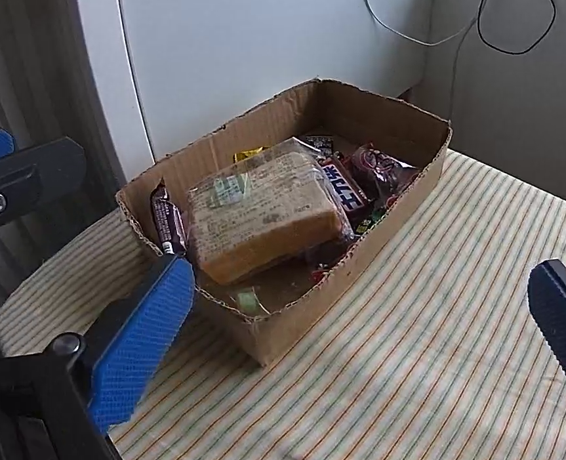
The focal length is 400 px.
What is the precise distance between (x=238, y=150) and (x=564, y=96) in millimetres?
590

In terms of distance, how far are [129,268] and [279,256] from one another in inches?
5.28

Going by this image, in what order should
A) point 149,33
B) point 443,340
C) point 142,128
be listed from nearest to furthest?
point 443,340 < point 149,33 < point 142,128

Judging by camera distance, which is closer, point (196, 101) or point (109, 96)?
point (109, 96)

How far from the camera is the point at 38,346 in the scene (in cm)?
27.1

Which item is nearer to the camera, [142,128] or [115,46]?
[115,46]

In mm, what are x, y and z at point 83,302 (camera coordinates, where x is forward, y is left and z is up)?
(300, 164, -66)

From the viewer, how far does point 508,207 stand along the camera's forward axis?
33.7cm

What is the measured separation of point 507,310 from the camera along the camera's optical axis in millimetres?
269

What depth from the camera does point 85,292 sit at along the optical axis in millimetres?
308

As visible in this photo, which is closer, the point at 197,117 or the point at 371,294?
the point at 371,294

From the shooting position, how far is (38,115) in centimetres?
38.7

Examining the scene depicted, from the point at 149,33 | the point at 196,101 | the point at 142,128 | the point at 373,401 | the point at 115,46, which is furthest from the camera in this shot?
the point at 196,101

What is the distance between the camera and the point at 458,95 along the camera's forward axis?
28.40 inches

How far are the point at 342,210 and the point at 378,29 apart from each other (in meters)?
0.436

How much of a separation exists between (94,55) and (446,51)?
0.657 metres

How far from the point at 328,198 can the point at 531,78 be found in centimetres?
57.7

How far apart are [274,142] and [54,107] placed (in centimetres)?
26.0

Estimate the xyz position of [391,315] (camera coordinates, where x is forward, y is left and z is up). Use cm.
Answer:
(28.2, -7.5, -6.3)

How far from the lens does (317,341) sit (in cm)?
27.0

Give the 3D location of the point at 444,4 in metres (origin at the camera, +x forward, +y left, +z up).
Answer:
(0.631, -0.298, 0.422)

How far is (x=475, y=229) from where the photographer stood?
32.5 centimetres

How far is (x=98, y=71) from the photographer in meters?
0.290
